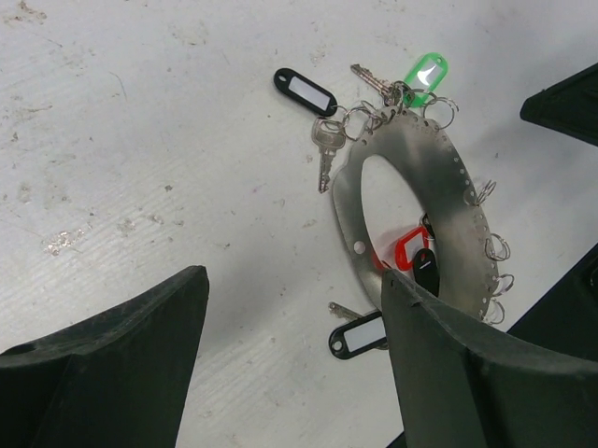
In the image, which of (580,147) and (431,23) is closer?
(431,23)

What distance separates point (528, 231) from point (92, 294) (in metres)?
0.323

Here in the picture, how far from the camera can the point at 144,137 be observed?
248 mm

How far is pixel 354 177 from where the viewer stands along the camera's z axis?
286 millimetres

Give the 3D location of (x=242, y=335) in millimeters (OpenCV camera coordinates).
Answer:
(-35, 69, 251)

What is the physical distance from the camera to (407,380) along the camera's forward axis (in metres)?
0.107

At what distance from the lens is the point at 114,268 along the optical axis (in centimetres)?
23.4

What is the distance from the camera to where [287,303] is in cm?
26.1

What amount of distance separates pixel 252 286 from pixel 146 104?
0.428 feet

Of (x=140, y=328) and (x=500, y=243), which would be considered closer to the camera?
(x=140, y=328)

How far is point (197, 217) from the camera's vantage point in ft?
0.824

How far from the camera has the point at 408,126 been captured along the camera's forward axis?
0.305m

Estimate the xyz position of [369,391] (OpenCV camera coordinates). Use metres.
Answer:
(0.048, 0.114, 0.271)

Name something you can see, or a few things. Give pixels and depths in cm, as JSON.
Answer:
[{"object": "red plastic tag", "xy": [410, 246], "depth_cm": 29.1}]

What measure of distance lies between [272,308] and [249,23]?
0.192 meters

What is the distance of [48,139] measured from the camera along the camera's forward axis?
23.2 centimetres

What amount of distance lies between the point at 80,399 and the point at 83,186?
0.194 m

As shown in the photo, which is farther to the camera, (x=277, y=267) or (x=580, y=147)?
(x=580, y=147)
